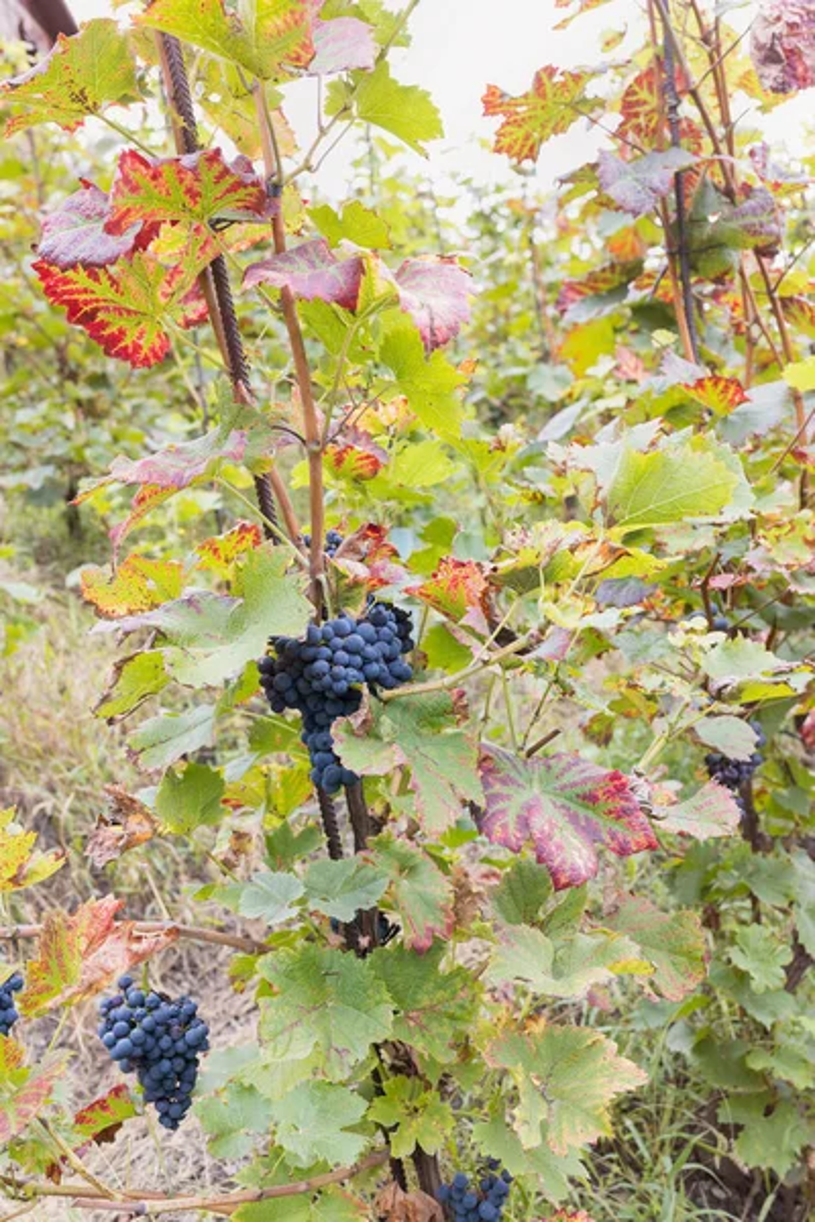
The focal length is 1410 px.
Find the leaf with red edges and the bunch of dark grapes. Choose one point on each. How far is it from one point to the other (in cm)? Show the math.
Leaf with red edges: at (129, 302), depth ≈ 104.2 cm
Bunch of dark grapes: at (337, 677), depth ≈ 101.9 cm
Difference across the image ≈ 31.5 cm
Depth difference = 104.2 - 101.9 = 2.3 cm
Straight-line distance = sqrt(difference across the image^2 + depth difference^2) = sqrt(31.5^2 + 2.3^2) = 31.6 cm
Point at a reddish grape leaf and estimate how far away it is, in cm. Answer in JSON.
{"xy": [561, 811], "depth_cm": 105.5}
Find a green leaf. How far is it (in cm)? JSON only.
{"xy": [563, 1082], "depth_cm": 109.1}
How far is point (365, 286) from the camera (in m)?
0.968
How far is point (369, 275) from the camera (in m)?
0.952
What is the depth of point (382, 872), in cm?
107.7
